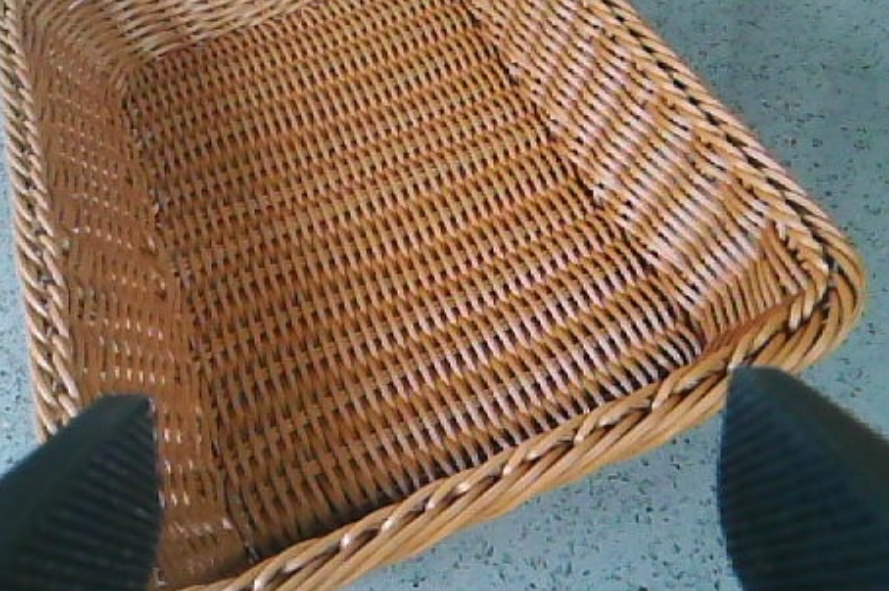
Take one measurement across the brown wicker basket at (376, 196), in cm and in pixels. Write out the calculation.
True size ≈ 23.8 cm
Opposite edges: (30, 345), (674, 55)
Apparent size = √((674 - 30)² + (345 - 55)²) = 706 px
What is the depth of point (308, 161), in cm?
41.8
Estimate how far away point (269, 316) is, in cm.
36.7
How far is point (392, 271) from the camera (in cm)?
37.0
